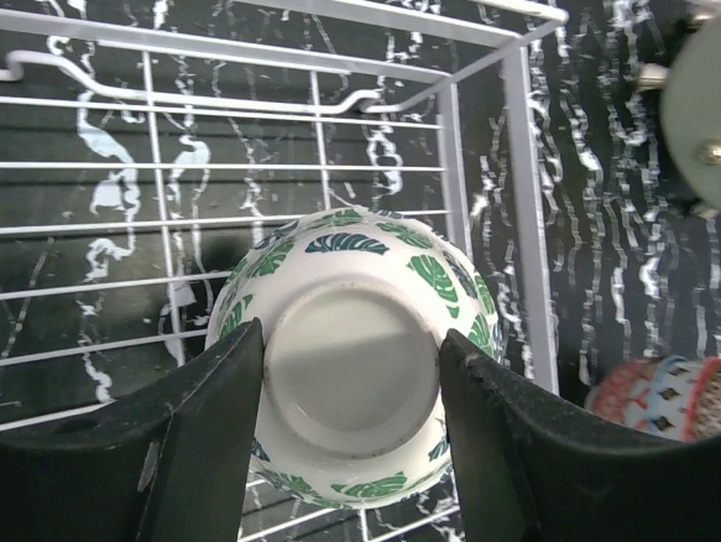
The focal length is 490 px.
range the spot at pixel (161, 100) to the spot at pixel (367, 449) (cm) = 22
the spot at pixel (99, 214) depth value (cm) = 25
range the spot at pixel (89, 270) to the spot at pixel (99, 214) (cm) = 3
the spot at pixel (579, 246) or the spot at pixel (367, 449) farther away = spot at pixel (579, 246)
